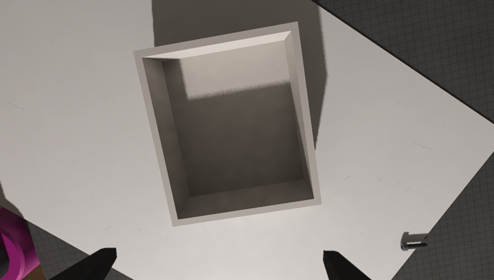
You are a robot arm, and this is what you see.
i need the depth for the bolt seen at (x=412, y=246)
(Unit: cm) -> About 37 centimetres
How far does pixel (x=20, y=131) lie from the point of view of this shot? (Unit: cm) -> About 36 centimetres
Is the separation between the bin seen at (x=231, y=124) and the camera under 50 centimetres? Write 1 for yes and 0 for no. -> 1
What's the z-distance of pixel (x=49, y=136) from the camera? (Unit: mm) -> About 356 millimetres
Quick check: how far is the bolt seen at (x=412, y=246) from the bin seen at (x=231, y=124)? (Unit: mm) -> About 257 millimetres
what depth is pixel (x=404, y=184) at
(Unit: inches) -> About 14 inches
